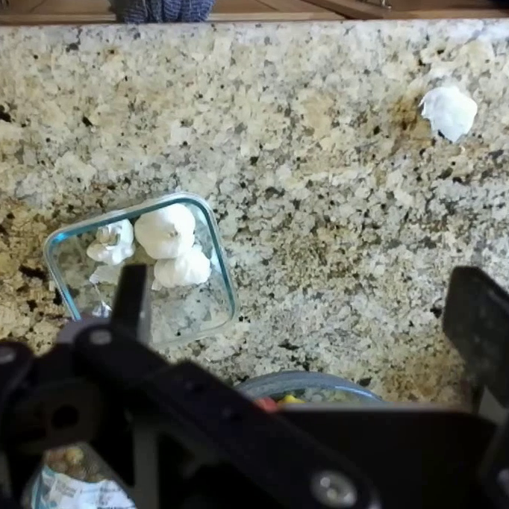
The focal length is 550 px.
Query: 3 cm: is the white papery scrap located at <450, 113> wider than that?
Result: Yep
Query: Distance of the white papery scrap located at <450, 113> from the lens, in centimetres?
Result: Around 54.3 cm.
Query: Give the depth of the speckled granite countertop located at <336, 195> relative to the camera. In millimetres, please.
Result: Its depth is about 585 mm.
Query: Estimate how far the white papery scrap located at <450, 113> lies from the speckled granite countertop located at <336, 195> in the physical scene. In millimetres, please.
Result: Somewhere around 136 mm.
